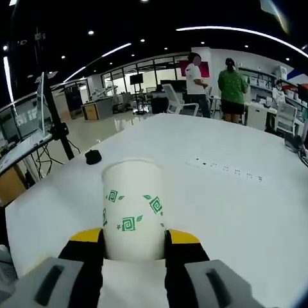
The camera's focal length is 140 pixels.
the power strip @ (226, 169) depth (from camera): 0.4 metres
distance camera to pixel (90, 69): 4.7 metres
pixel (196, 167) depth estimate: 0.4 metres
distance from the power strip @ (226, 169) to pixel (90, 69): 6.6 metres
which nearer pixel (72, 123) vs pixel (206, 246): pixel (206, 246)
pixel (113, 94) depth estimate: 5.0 metres
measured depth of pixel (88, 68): 4.7 metres
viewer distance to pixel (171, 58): 4.5 metres
